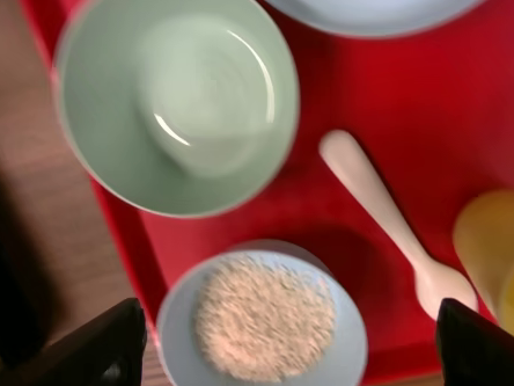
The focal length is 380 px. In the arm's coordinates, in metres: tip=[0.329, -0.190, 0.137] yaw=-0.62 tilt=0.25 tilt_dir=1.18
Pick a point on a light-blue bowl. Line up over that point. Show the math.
Light-blue bowl: at (335, 374)
Going straight down, the gripper lands at: (305, 189)
Gap right in the image ≈ 0.020 m
Gap up in the image ≈ -0.106 m
Image right, in the arm's axes = (cos(yaw), sin(yaw)) = (cos(-0.62), sin(-0.62)) = (0.814, -0.581)
Image up, in the arm's axes = (-sin(yaw), cos(yaw)) = (0.581, 0.814)
Move = gap right * image right + gap up * image up = 0.020 * (0.814, -0.581) + (-0.106) * (0.581, 0.814) = (-0.045, -0.098) m
Goal = tip + move = (0.329, -0.190) + (-0.045, -0.098) = (0.284, -0.288) m
Distance to move = sqrt((-0.045)^2 + (-0.098)^2) = 0.108 m
Already lined up (within 0.02 m)? 0.108 >= 0.02, so no
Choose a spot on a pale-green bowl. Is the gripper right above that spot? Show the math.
Pale-green bowl: at (175, 84)
Going straight down, the gripper lands at: (305, 189)
Gap right in the image ≈ -0.078 m
Gap up in the image ≈ 0.063 m
Image right, in the arm's axes = (cos(yaw), sin(yaw)) = (cos(-0.62), sin(-0.62)) = (0.814, -0.581)
Image up, in the arm's axes = (-sin(yaw), cos(yaw)) = (0.581, 0.814)
Move = gap right * image right + gap up * image up = -0.078 * (0.814, -0.581) + 0.063 * (0.581, 0.814) = (-0.027, 0.097) m
Goal = tip + move = (0.329, -0.190) + (-0.027, 0.097) = (0.302, -0.093) m
Distance to move = sqrt((-0.027)^2 + 0.097^2) = 0.101 m
Lined up (within 0.02 m)? 0.101 >= 0.02, so no
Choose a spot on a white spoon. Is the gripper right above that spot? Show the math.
White spoon: at (443, 283)
Going straight down, the gripper lands at: (305, 189)
Gap right in the image ≈ 0.089 m
Gap up in the image ≈ -0.058 m
Image right, in the arm's axes = (cos(yaw), sin(yaw)) = (cos(-0.62), sin(-0.62)) = (0.814, -0.581)
Image up, in the arm's axes = (-sin(yaw), cos(yaw)) = (0.581, 0.814)
Move = gap right * image right + gap up * image up = 0.089 * (0.814, -0.581) + (-0.058) * (0.581, 0.814) = (0.039, -0.099) m
Goal = tip + move = (0.329, -0.190) + (0.039, -0.099) = (0.368, -0.289) m
Distance to move = sqrt(0.039^2 + (-0.099)^2) = 0.106 m
Lined up (within 0.02 m)? 0.106 >= 0.02, so no
